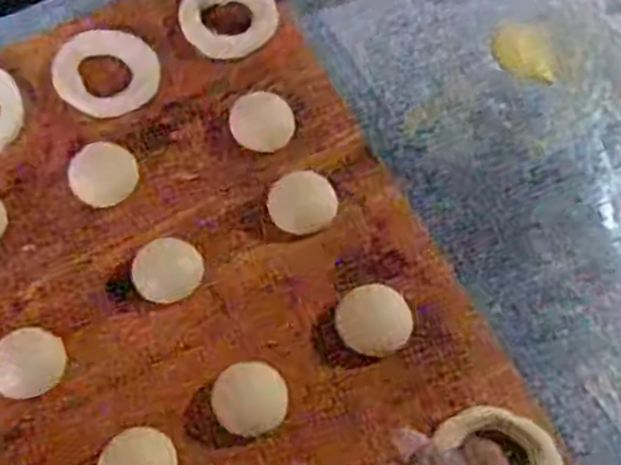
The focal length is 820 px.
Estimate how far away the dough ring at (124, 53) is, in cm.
62.4
